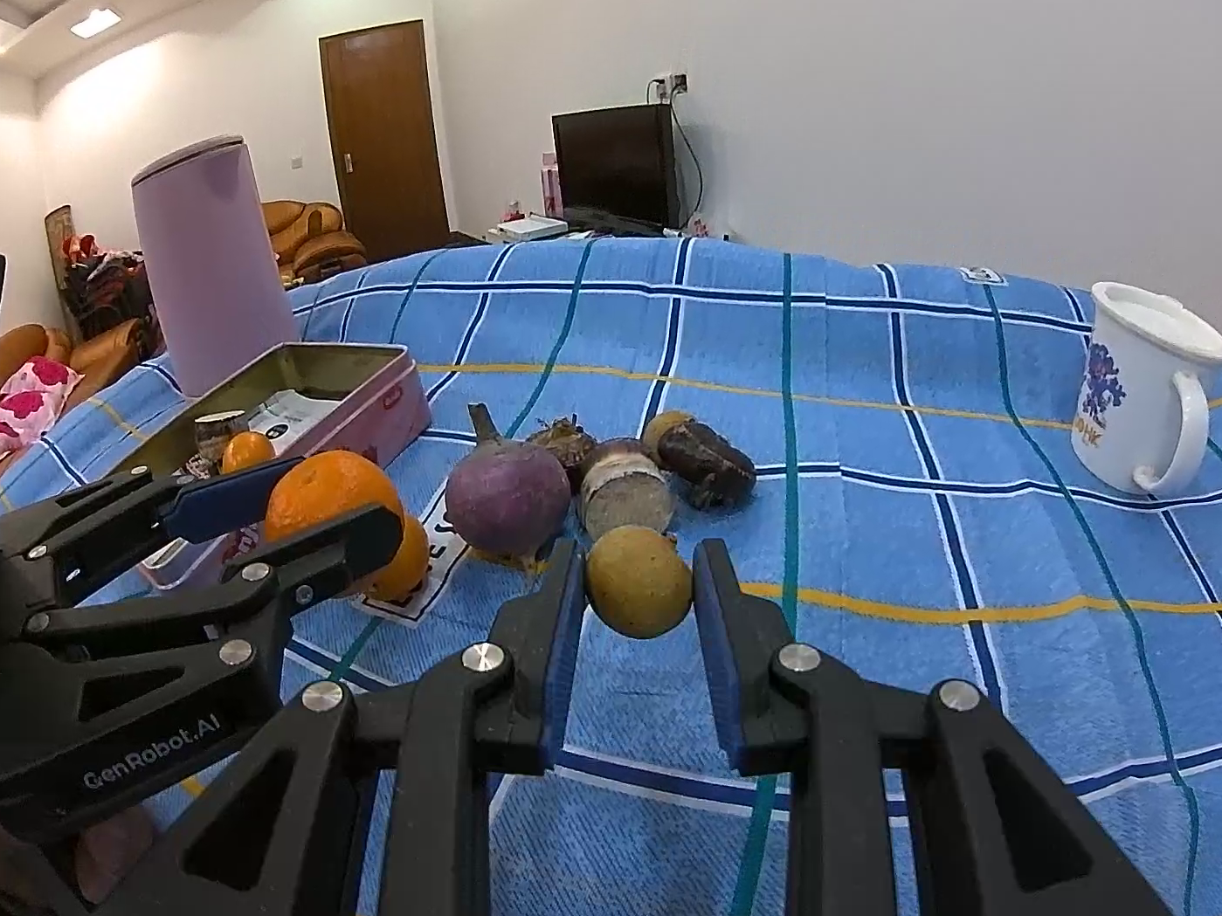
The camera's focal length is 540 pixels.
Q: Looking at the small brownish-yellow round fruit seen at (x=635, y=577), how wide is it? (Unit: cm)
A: 2.2 centimeters
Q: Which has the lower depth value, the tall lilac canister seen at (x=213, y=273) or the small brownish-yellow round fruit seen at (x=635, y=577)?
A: the small brownish-yellow round fruit
